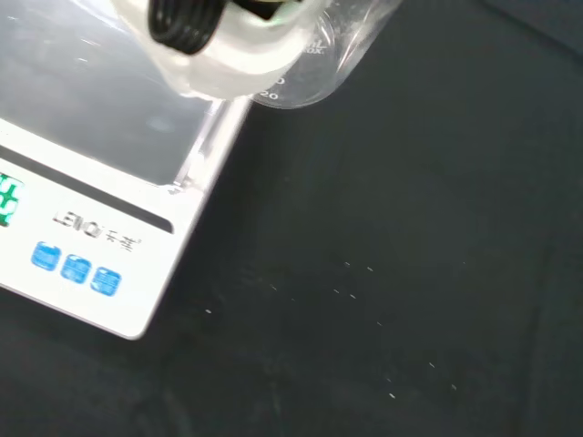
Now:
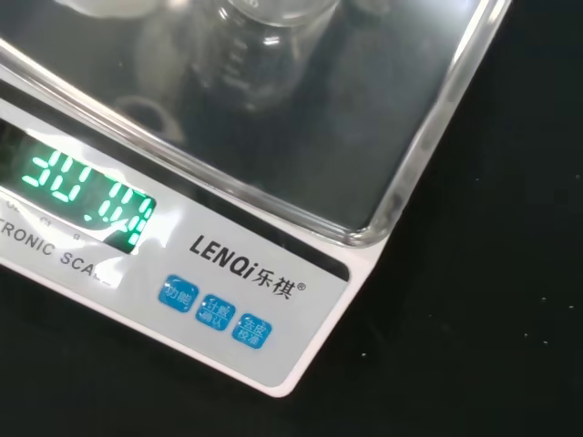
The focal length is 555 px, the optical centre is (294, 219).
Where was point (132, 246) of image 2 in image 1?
[7, 222]
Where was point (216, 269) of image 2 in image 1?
[73, 233]
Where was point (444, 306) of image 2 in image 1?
[271, 270]
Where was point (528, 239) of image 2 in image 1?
[333, 219]
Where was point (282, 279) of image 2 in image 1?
[125, 237]
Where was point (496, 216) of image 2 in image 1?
[307, 202]
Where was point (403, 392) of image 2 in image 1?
[242, 338]
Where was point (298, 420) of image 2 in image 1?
[156, 364]
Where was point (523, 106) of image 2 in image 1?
[319, 125]
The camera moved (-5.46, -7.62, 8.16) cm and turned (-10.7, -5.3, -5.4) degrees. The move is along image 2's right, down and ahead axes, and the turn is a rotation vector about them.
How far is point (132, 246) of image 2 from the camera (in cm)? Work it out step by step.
Same point in image 1: (7, 222)
Lens distortion: small
Without the rotation = (7, 222) rotated by (10.7, 5.3, 5.4) degrees = (70, 95)
Shift in y = 95 - 246 = -151 px
Pixels from centre = 95 - 219 = -124 px
Depth = (focal length · move down - pixels from centre · move ahead) / shift = (555 · (-7.62) - (-124) · 8.16) / (-151) = (-4229.1 - (-1011.84)) / (-151) = -3217.26 / (-151) = 21.3 cm
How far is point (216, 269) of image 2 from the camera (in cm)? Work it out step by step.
Same point in image 1: (73, 233)
Lens distortion: small
Without the rotation = (73, 233) rotated by (10.7, 5.3, 5.4) degrees = (132, 112)
Shift in y = 112 - 269 = -157 px
Pixels from centre = 112 - 219 = -107 px
Depth = (focal length · move down - pixels from centre · move ahead) / shift = (555 · (-7.62) - (-107) · 8.16) / (-157) = (-4229.1 - (-873.12)) / (-157) = -3355.98 / (-157) = 21.4 cm
